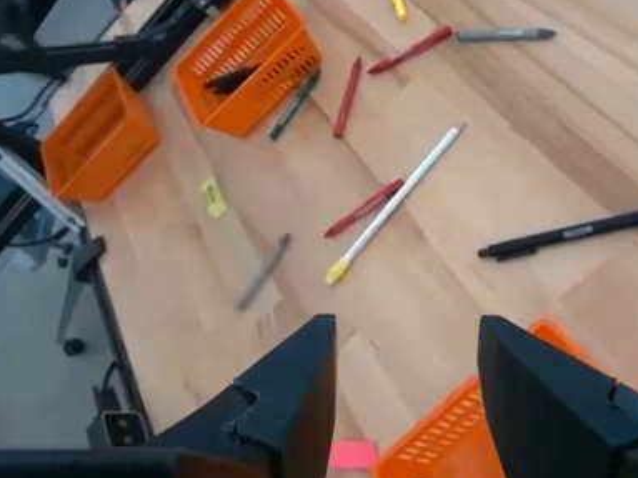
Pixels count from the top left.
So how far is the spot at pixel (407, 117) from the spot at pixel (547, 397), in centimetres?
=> ~43.8 centimetres
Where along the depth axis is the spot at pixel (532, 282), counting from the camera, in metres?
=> ~0.379 metres
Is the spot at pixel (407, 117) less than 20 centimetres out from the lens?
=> no
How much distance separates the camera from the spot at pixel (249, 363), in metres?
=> ~0.506 metres
